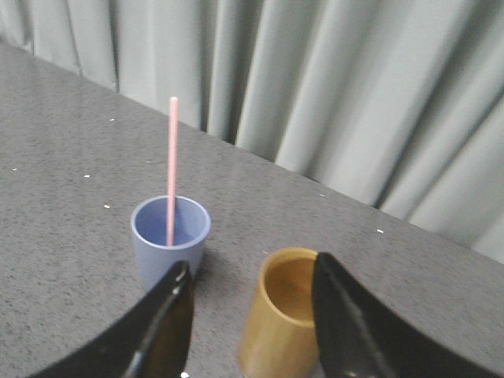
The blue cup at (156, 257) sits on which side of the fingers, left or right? Left, I think.
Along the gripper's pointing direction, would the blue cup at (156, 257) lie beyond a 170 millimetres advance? Yep.
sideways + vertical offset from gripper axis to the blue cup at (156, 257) Move the gripper 96 millimetres to the left and 134 millimetres down.
